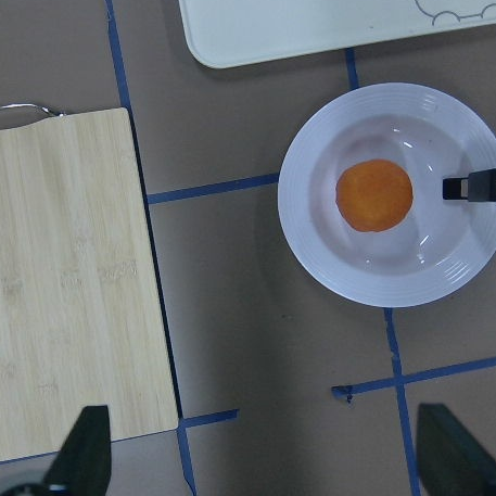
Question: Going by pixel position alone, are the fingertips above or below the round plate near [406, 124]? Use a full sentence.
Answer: The fingertips appear below the round plate near [406, 124] in the 2D image.

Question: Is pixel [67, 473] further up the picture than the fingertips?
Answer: No.

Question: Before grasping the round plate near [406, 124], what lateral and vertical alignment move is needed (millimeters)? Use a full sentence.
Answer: You point straight at the round plate after moving 174mm to the right and 132mm up.

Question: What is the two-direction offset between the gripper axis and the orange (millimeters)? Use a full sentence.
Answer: Lining the jaws up with the orange requires a translation of 136mm to the right and 66mm up.

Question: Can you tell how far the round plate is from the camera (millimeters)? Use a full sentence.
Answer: In this image, the depth of the round plate is roughly 512mm.

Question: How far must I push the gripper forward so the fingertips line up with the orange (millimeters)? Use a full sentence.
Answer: The approach depth from the fingertips to the orange is about 341mm.

